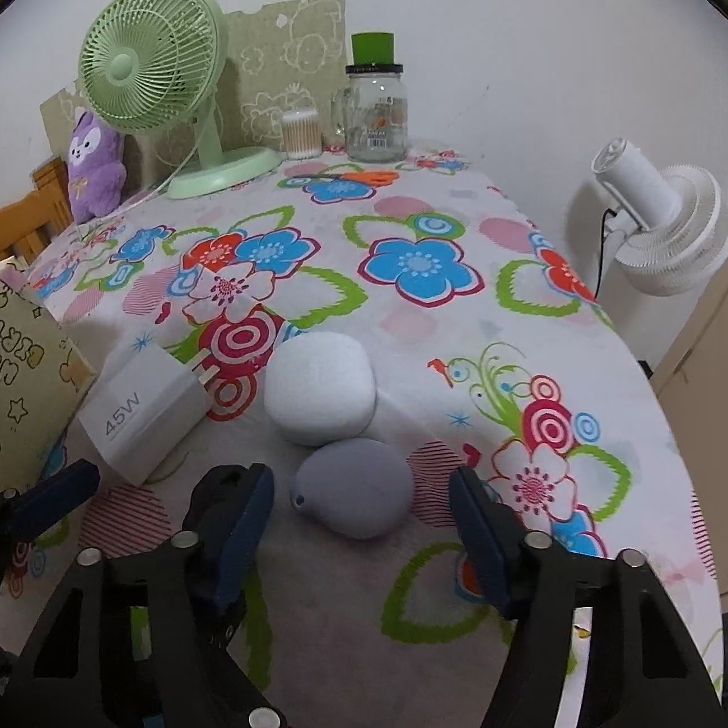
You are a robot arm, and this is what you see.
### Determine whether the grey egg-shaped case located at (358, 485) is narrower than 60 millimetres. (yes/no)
Yes.

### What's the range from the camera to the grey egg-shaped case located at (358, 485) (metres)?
0.115 metres.

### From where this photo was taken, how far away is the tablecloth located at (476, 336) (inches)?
6.9 inches.

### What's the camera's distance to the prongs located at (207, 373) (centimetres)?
16.8 centimetres.

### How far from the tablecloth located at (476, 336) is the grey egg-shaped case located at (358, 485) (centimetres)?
10.5 centimetres.

